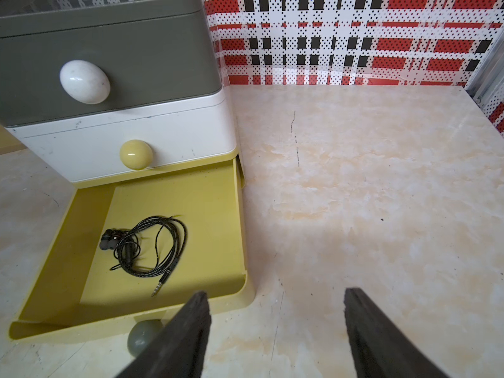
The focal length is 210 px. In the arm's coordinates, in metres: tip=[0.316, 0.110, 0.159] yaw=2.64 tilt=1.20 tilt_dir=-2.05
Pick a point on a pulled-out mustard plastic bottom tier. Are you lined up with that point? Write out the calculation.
Pulled-out mustard plastic bottom tier: at (87, 302)
Going straight down, the gripper lands at: (284, 351)
Gap right in the picture ≈ -0.219 m
Gap up in the picture ≈ 0.040 m
Picture right, in the arm's axes = (cos(yaw), sin(yaw)) = (cos(2.64), sin(2.64)) = (-0.877, 0.481)
Picture up, in the arm's axes = (-sin(yaw), cos(yaw)) = (-0.481, -0.877)
Move = gap right * picture right + gap up * picture up = -0.219 * (-0.877, 0.481) + 0.040 * (-0.481, -0.877) = (0.173, -0.140) m
Target = tip + move = (0.316, 0.110) + (0.173, -0.140) = (0.489, -0.030) m
Length of the move = sqrt(0.173^2 + (-0.140)^2) = 0.223 m
Lined up (within 0.02 m)? 0.223 >= 0.02, so no
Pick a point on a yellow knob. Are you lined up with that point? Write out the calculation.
Yellow knob: at (135, 150)
Going straight down, the gripper lands at: (284, 351)
Gap right in the picture ≈ -0.143 m
Gap up in the picture ≈ 0.138 m
Picture right, in the arm's axes = (cos(yaw), sin(yaw)) = (cos(2.64), sin(2.64)) = (-0.877, 0.481)
Picture up, in the arm's axes = (-sin(yaw), cos(yaw)) = (-0.481, -0.877)
Move = gap right * picture right + gap up * picture up = -0.143 * (-0.877, 0.481) + 0.138 * (-0.481, -0.877) = (0.059, -0.190) m
Target = tip + move = (0.316, 0.110) + (0.059, -0.190) = (0.375, -0.080) m
Length of the move = sqrt(0.059^2 + (-0.190)^2) = 0.199 m
Lined up (within 0.02 m)? 0.199 >= 0.02, so no
